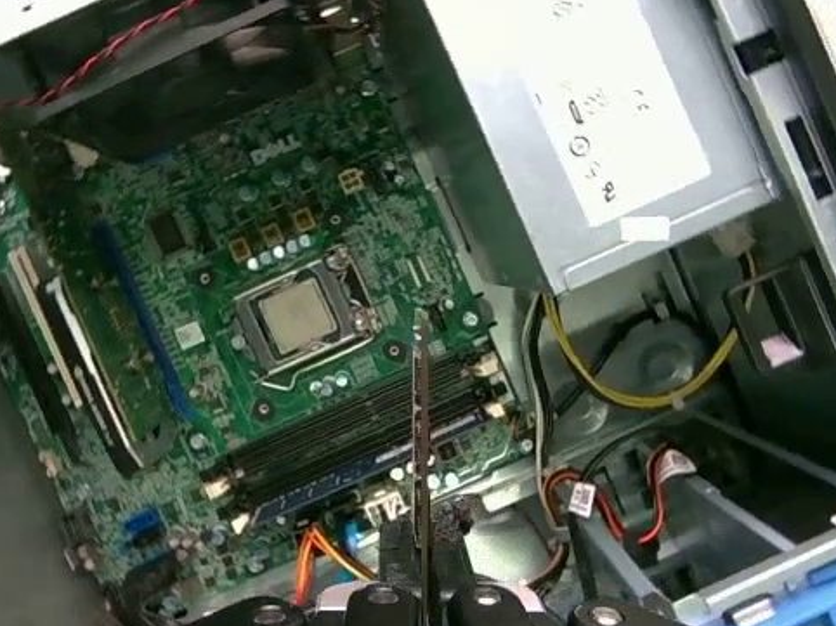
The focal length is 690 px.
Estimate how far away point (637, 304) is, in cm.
37.0
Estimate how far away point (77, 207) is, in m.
0.334
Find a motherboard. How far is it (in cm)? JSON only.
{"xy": [200, 311], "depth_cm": 36.0}
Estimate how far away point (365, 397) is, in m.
0.355
